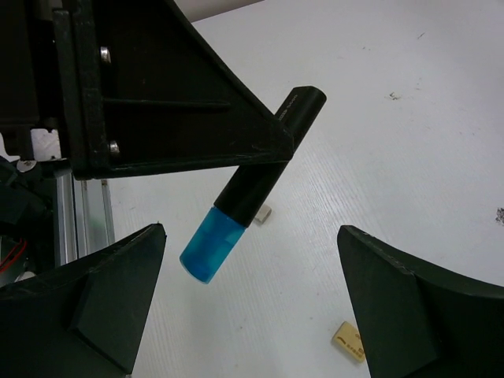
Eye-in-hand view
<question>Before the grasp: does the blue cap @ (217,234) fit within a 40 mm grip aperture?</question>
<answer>Yes.</answer>
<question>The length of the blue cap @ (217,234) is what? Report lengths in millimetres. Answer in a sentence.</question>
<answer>I'd say 33 mm.</answer>
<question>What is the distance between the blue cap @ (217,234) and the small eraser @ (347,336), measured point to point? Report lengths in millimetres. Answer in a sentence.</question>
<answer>They're about 225 mm apart.</answer>
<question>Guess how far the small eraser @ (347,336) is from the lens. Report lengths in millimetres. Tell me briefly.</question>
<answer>About 297 mm.</answer>
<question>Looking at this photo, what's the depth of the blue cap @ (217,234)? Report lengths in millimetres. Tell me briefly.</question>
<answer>Around 143 mm.</answer>
